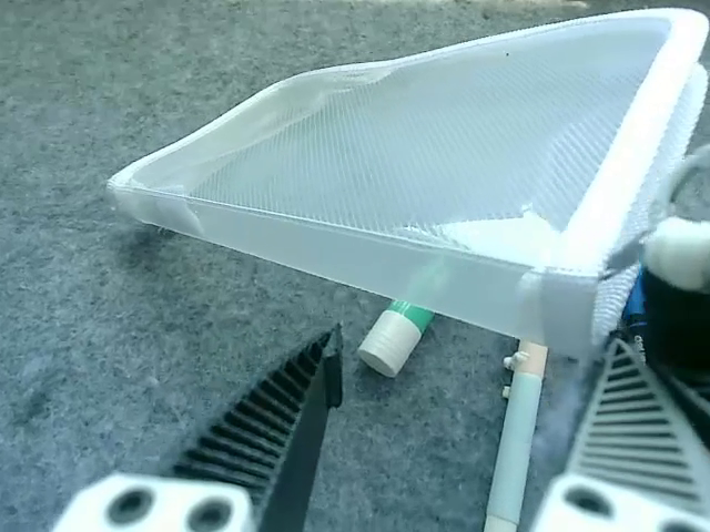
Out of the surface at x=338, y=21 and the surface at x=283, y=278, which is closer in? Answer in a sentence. The surface at x=283, y=278 is closer.
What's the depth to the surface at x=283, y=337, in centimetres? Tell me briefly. Looks like 22.7 cm.
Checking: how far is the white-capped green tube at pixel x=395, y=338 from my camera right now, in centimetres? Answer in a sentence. Its depth is about 21.0 cm.
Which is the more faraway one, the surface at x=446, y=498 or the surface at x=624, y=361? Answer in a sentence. The surface at x=446, y=498 is deeper.
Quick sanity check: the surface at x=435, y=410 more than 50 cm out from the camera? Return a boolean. False
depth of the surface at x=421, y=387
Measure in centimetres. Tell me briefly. Approximately 21.8 cm.
